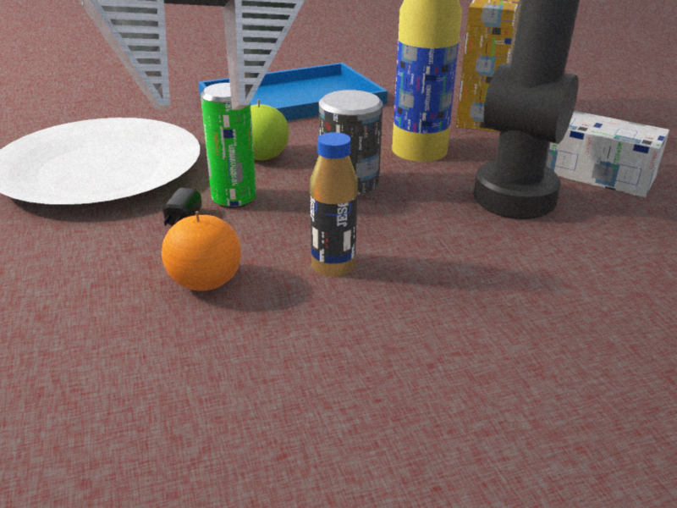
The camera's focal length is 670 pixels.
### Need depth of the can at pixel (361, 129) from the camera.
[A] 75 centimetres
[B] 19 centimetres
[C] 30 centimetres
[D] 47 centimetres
[A] 75 centimetres

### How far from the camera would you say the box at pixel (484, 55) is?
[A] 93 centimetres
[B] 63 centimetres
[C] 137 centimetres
[A] 93 centimetres

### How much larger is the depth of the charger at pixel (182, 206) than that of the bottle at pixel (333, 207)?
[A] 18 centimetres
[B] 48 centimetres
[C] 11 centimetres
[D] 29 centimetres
[C] 11 centimetres

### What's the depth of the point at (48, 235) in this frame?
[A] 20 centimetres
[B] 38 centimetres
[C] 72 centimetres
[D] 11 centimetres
[C] 72 centimetres

